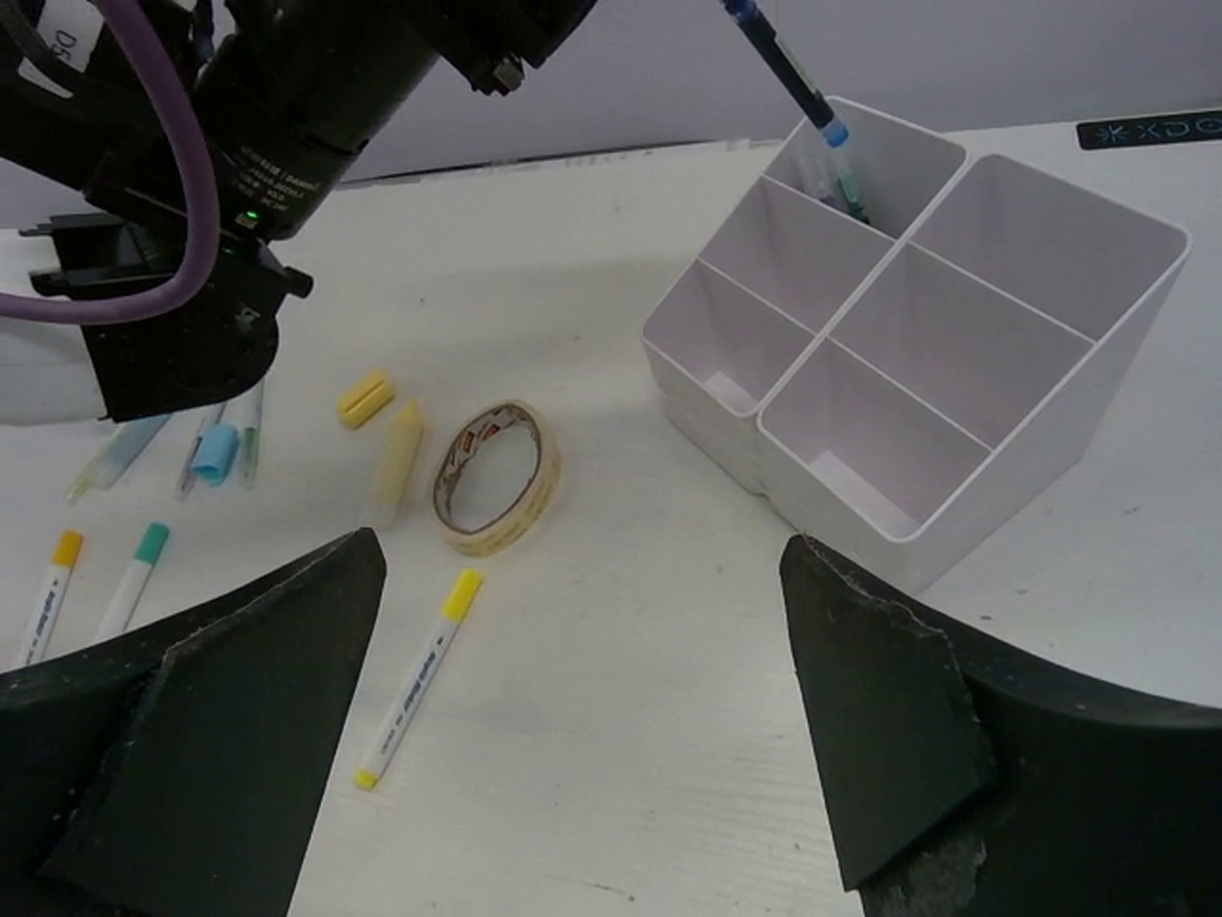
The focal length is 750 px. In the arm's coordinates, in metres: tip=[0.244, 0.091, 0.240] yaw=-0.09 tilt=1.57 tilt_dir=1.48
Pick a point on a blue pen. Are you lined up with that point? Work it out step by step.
Blue pen: at (808, 94)
Where the gripper would land if lowered vertically: (733, 828)
Offset right in the image ≈ 0.079 m
Offset up in the image ≈ 0.227 m
Image right, in the arm's axes = (cos(yaw), sin(yaw)) = (cos(-0.09), sin(-0.09)) = (0.996, -0.090)
Image up, in the arm's axes = (-sin(yaw), cos(yaw)) = (0.090, 0.996)
Move = offset right * image right + offset up * image up = 0.079 * (0.996, -0.090) + 0.227 * (0.090, 0.996) = (0.099, 0.219) m
New position = tip + move = (0.244, 0.091) + (0.099, 0.219) = (0.343, 0.310) m
Distance to move = sqrt(0.099^2 + 0.219^2) = 0.240 m
Lined up (within 0.02 m)? 0.240 >= 0.02, so no
